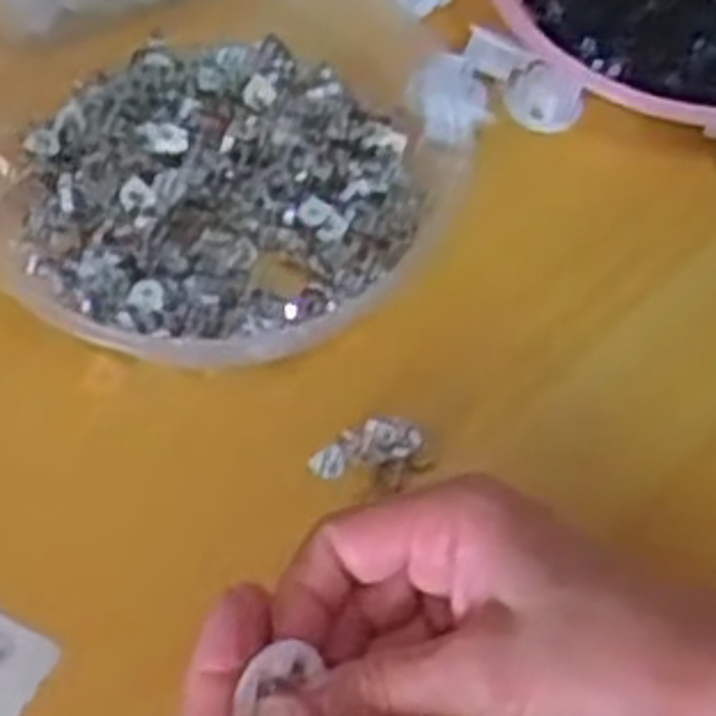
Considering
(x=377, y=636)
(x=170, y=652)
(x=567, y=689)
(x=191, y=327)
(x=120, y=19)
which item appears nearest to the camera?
(x=567, y=689)

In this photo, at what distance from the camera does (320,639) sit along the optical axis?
40.8 cm

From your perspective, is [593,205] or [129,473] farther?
[593,205]

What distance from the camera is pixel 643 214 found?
1.923ft

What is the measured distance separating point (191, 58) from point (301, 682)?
0.955ft

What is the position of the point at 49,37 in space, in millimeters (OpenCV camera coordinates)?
(-127, -131, 588)

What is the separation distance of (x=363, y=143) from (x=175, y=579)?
190 millimetres

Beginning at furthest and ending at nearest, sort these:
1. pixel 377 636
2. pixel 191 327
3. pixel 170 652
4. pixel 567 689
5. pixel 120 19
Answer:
pixel 120 19 → pixel 191 327 → pixel 170 652 → pixel 377 636 → pixel 567 689

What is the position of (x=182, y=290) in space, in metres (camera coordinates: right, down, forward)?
(-0.064, -0.025, 0.527)

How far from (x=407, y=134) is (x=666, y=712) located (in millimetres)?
278

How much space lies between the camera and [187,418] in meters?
0.508

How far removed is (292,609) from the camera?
406 millimetres

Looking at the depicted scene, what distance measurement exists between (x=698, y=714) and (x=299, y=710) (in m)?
0.105

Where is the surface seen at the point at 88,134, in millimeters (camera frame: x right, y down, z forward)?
(-107, -89, 568)

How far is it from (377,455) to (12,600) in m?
0.133

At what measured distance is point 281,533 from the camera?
0.494m

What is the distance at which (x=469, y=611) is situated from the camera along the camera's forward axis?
390 mm

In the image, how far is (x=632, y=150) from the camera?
0.603m

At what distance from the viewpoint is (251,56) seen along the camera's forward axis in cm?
59.4

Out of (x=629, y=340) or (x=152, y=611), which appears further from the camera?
(x=629, y=340)

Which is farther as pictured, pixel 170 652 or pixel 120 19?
pixel 120 19

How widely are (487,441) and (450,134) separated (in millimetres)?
134

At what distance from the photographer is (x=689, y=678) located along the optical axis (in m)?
0.373
